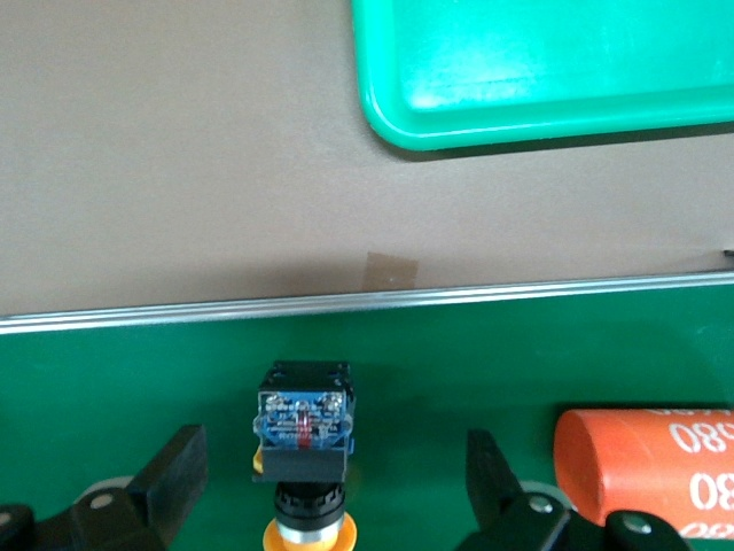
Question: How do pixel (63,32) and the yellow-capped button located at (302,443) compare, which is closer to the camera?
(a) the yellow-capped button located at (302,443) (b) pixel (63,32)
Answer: a

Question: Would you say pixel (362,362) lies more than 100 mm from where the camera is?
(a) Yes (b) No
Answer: a

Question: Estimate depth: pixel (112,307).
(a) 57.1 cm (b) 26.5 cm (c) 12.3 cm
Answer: b

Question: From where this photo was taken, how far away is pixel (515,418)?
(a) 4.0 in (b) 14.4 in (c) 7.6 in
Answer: c

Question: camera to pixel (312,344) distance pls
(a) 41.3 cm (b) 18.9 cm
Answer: b

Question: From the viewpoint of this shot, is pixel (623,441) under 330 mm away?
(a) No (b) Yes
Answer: b

